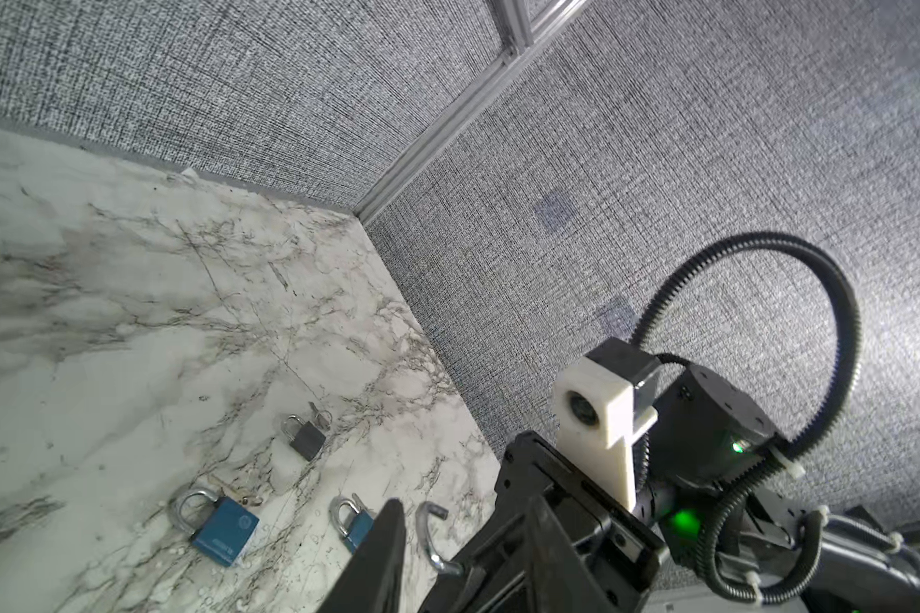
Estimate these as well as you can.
Would the loose key at [244, 498] be in the half of this photo touching the neighbouring image if the neighbour went on the right? no
Is the loose key at [244, 498] farther from the right or left edge of the photo? right
